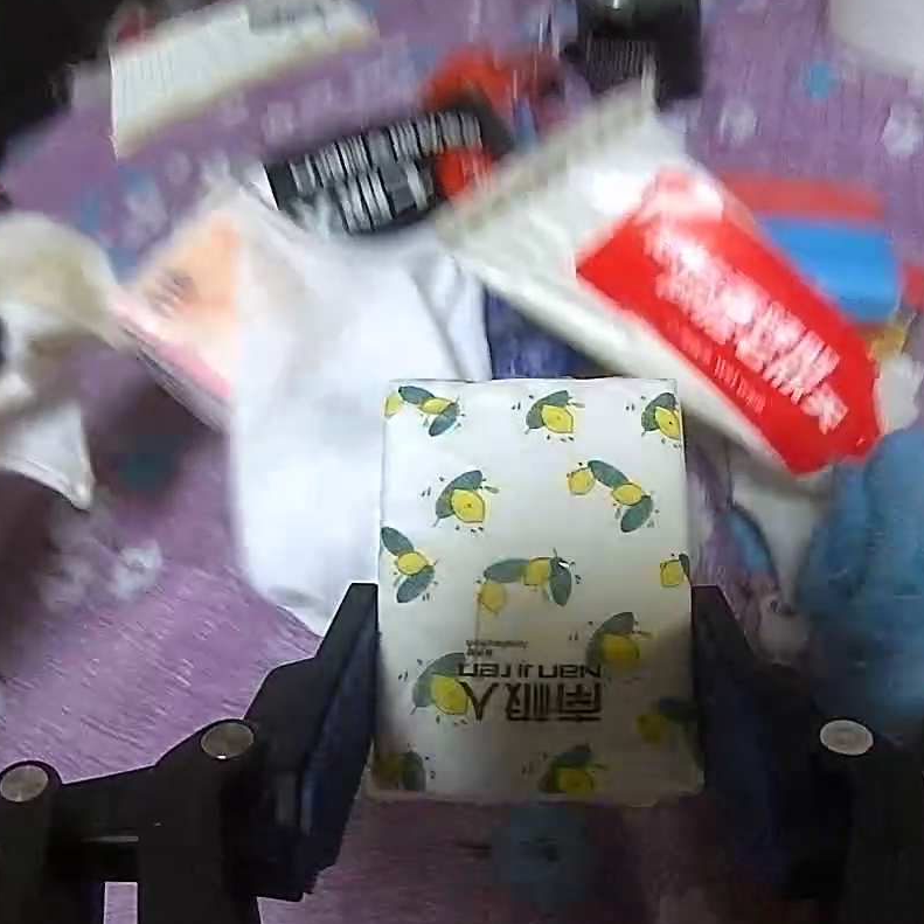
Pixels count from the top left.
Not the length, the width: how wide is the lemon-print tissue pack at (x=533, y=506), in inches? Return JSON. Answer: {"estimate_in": 1.9}
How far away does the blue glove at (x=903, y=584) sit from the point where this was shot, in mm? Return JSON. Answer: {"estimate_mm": 111}
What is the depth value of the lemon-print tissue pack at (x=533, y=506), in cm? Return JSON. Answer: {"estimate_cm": 11.1}
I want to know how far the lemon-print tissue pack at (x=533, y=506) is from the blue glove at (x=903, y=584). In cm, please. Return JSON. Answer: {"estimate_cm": 6.6}
